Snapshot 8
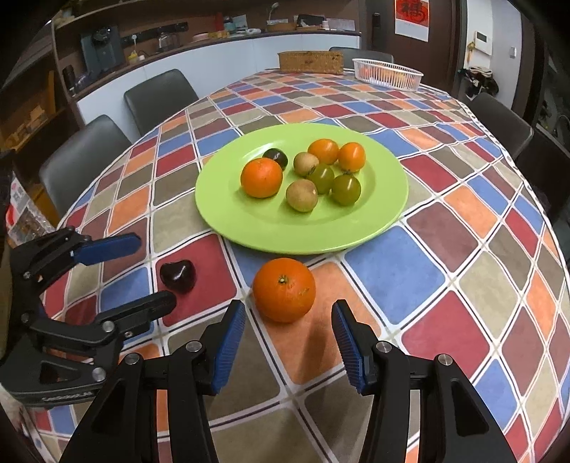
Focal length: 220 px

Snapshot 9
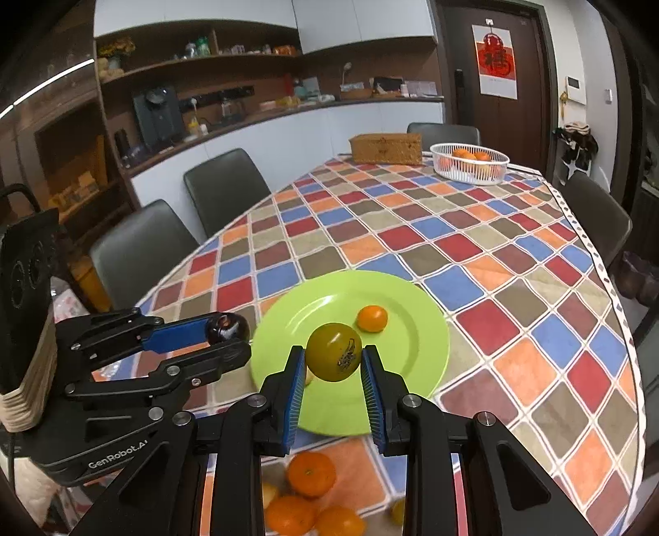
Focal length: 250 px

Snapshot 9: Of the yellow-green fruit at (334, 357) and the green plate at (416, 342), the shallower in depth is the yellow-green fruit.
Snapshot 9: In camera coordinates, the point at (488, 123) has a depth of one hundred fifty centimetres.
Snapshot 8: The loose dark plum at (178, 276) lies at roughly fifteen centimetres from the camera.
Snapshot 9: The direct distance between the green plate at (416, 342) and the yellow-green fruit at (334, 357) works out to seventeen centimetres.
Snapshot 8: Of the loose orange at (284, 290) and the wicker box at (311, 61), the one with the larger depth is the wicker box.
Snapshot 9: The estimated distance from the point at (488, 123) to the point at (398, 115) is eighty-three centimetres.
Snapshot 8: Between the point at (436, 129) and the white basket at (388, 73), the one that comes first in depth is the point at (436, 129).
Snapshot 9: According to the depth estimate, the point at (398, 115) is one hundred forty-eight centimetres from the camera.
